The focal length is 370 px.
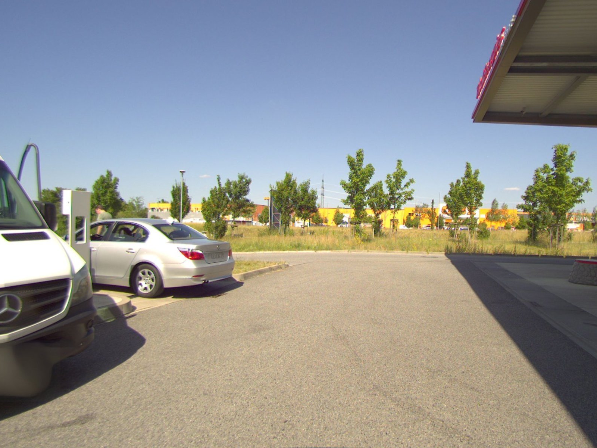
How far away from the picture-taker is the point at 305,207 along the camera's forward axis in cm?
3570

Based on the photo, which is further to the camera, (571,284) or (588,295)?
(571,284)

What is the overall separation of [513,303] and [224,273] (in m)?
6.11

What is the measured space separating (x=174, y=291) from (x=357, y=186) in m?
18.9

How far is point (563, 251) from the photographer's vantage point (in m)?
18.6

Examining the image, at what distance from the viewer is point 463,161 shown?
24979mm

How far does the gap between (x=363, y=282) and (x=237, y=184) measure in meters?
25.7

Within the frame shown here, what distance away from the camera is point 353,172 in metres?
25.9

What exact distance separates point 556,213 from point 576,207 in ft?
148

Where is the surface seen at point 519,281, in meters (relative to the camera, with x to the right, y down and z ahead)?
(5.86, 1.46, 9.38)

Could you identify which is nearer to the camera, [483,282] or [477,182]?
[483,282]

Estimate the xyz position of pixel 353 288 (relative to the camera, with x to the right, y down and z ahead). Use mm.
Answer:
(1242, 1409, 8259)

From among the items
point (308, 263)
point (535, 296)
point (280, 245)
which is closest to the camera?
point (535, 296)

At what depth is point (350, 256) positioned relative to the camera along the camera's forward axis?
55.1 ft

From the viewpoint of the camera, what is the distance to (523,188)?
29035mm

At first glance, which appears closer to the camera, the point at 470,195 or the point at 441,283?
the point at 441,283

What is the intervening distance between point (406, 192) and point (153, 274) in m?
23.5

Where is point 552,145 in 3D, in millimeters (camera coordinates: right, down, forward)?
(15763, -4711, 21872)

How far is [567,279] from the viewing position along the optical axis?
9584mm

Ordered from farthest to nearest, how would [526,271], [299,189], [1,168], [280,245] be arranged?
1. [299,189]
2. [280,245]
3. [526,271]
4. [1,168]

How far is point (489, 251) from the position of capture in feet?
62.0

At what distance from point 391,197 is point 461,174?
532 centimetres

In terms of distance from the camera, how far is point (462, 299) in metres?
7.17
